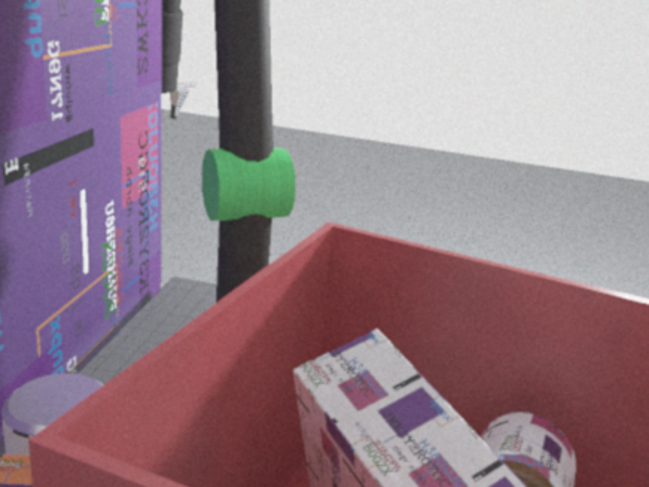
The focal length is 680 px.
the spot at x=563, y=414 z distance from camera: 50 cm
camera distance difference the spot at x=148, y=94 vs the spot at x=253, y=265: 13 cm
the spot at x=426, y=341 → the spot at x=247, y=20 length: 33 cm
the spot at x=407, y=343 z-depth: 53 cm
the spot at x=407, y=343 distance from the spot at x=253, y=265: 20 cm
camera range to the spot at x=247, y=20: 62 cm
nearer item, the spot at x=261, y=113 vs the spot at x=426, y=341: the spot at x=426, y=341
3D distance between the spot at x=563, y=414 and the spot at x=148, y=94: 57 cm
